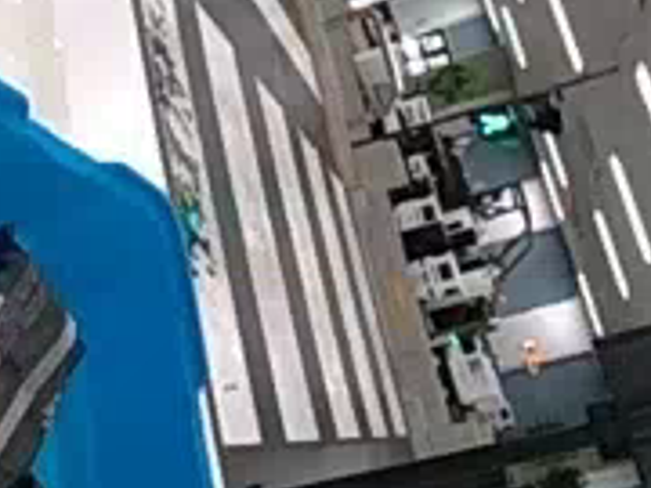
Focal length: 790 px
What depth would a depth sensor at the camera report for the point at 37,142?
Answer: 0.37 m
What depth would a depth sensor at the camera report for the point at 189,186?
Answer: 3.07 m
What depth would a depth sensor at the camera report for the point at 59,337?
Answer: 0.38 m
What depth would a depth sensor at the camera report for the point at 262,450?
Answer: 3.03 m
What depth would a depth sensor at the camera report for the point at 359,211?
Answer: 7.38 m
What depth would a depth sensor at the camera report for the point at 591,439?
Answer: 1.54 m
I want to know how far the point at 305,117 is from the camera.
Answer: 6.17 m
